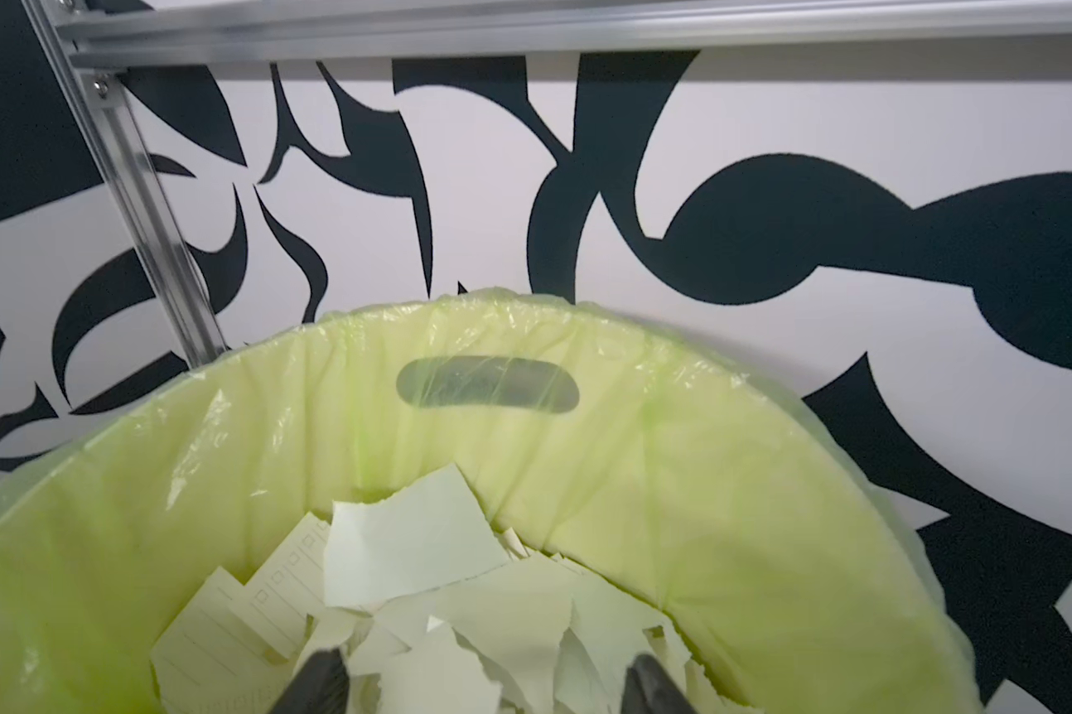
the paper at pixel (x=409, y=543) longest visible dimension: 78 mm
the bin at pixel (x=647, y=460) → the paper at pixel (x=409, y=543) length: 118 mm
